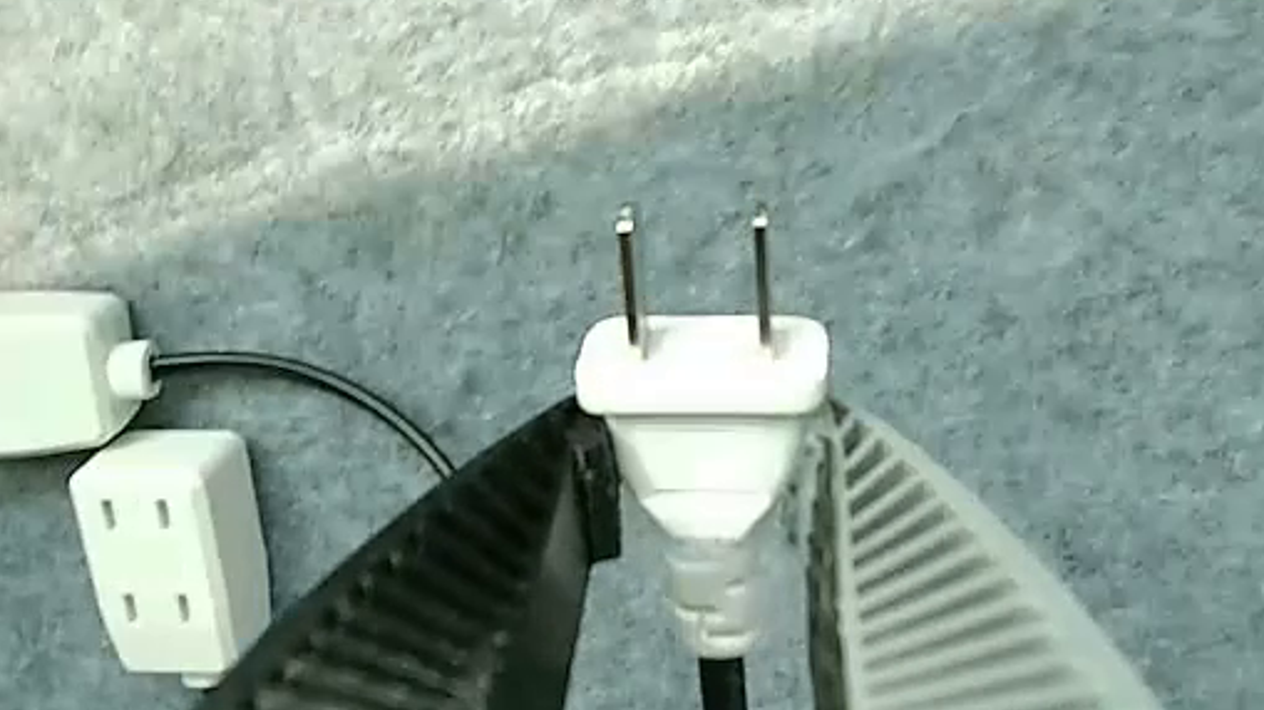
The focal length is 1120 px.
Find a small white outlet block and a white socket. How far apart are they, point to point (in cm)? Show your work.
Small white outlet block: at (152, 544), depth ≈ 23.5 cm
White socket: at (1, 373), depth ≈ 22.4 cm
Gap across the image ≈ 4.5 cm
Depth gap = 23.5 − 22.4 = 1.1 cm
Distance = √(gap across the image² + depth gap²) = √(4.5² + 1.1²) = 4.6 cm
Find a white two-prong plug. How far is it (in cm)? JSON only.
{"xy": [701, 395], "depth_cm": 12.1}
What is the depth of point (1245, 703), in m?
0.24
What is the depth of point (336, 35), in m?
0.22
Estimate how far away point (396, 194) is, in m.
0.23
